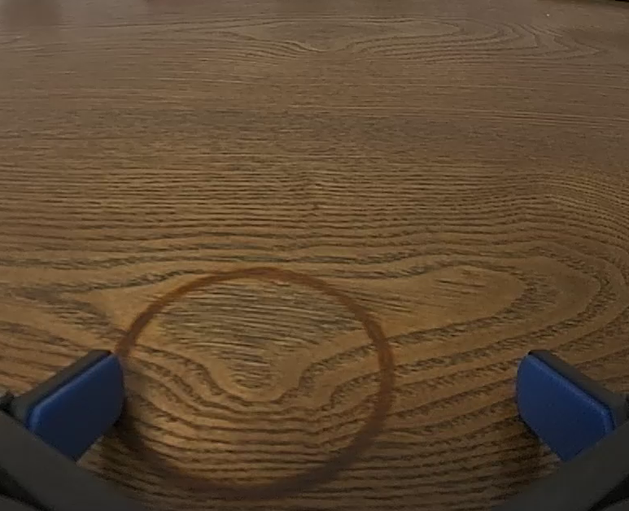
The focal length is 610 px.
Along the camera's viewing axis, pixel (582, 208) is 0.212 meters out.
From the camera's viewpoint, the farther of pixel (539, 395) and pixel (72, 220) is pixel (72, 220).
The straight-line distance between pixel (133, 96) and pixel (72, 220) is 0.098 meters.
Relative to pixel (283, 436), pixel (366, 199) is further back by 0.071 meters.
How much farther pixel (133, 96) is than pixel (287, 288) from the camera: 0.097 meters.
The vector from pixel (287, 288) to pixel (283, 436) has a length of 0.052 meters.
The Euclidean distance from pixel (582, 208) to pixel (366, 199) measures 0.082 meters.
